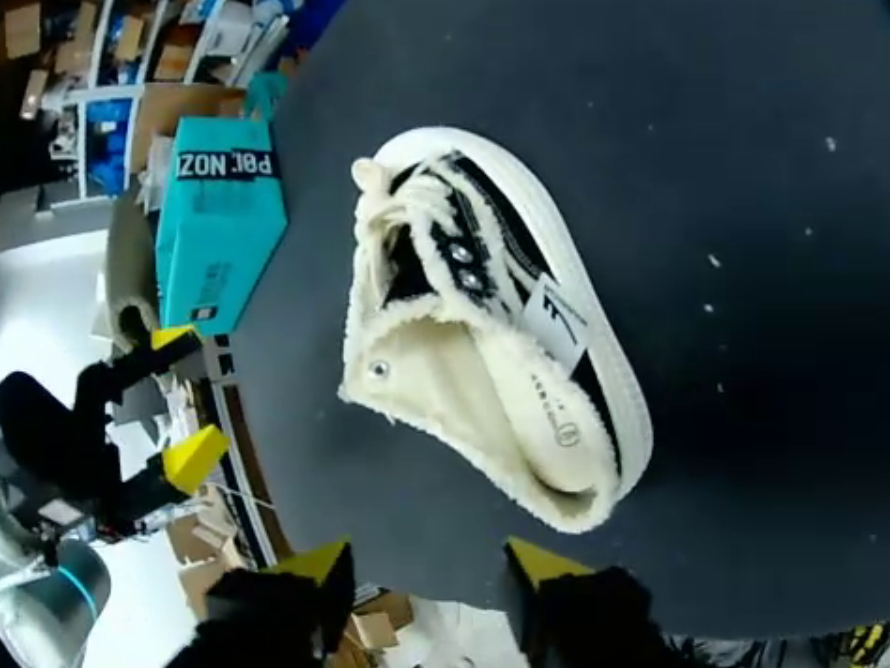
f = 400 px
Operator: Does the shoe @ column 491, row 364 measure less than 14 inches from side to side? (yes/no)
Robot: yes
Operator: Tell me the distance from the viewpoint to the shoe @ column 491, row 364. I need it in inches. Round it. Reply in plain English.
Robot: Relative to the camera, the shoe @ column 491, row 364 sits at a depth of 9 inches.
